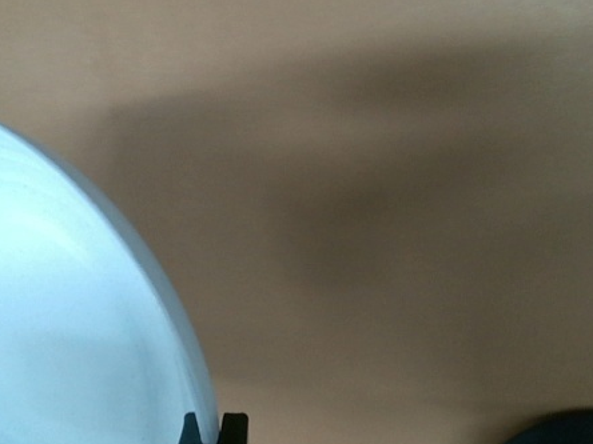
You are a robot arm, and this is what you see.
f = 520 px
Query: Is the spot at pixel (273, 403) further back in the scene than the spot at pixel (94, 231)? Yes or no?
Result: yes
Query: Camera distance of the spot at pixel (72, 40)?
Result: Maybe 34.5 centimeters.
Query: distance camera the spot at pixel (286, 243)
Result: About 33.8 centimeters from the camera.
